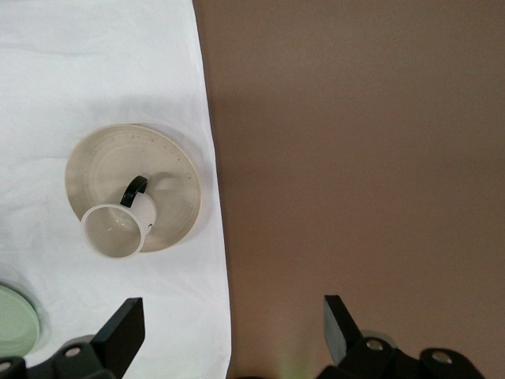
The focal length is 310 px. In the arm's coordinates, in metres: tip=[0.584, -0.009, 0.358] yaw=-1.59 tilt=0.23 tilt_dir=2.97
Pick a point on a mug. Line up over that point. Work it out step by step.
Mug: at (117, 230)
Spot straight below the gripper: (253, 153)
Error right in the image ~ -0.243 m
Error up in the image ~ -0.138 m
Image right, in the arm's axes = (cos(yaw), sin(yaw)) = (cos(-1.59), sin(-1.59)) = (-0.019, -1.000)
Image up, in the arm's axes = (-sin(yaw), cos(yaw)) = (1.000, -0.019)
Move = error right * image right + error up * image up = -0.243 * (-0.019, -1.000) + (-0.138) * (1.000, -0.019) = (-0.133, 0.246) m
Goal = tip + move = (0.584, -0.009) + (-0.133, 0.246) = (0.451, 0.237) m
Length of the move = sqrt((-0.133)**2 + 0.246**2) = 0.280 m
Lined up before the move (within 0.02 m)? 0.280 >= 0.02, so no
